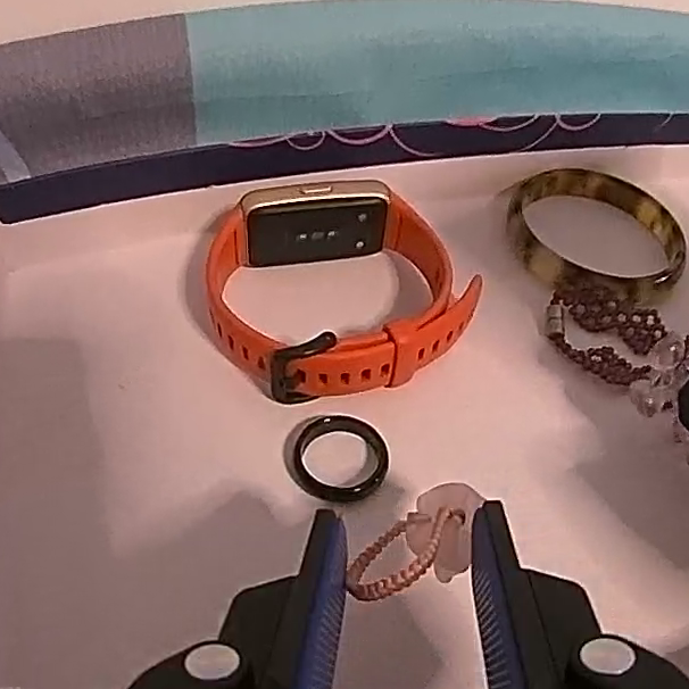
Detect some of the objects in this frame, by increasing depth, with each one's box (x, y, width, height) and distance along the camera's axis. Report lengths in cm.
1. orange smartwatch: [206, 181, 275, 223], 19.3 cm
2. tortoiseshell bangle: [507, 168, 180, 137], 20.9 cm

